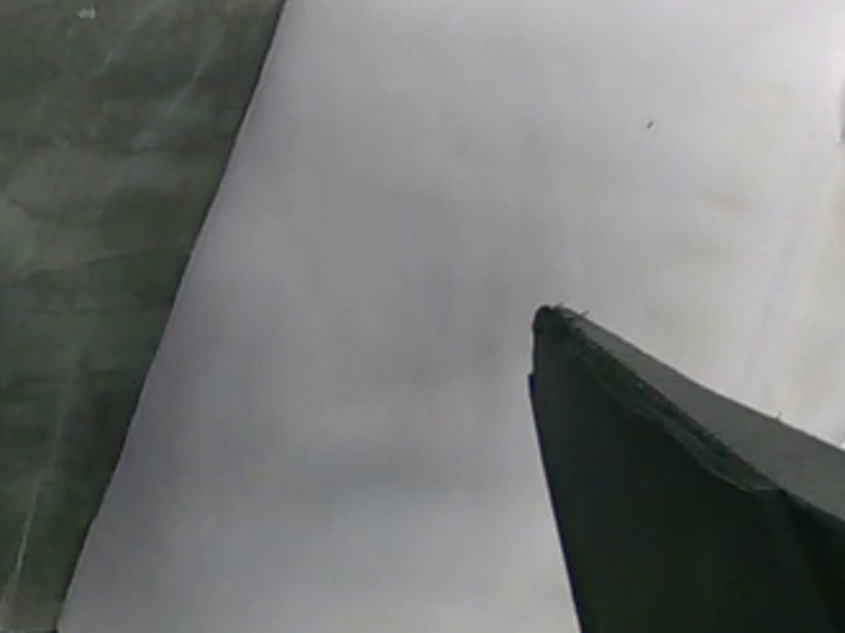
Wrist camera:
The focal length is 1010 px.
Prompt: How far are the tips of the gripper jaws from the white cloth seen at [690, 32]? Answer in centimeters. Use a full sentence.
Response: The gap between the jaw tips and the white cloth seen at [690, 32] is about 10.7 centimeters.

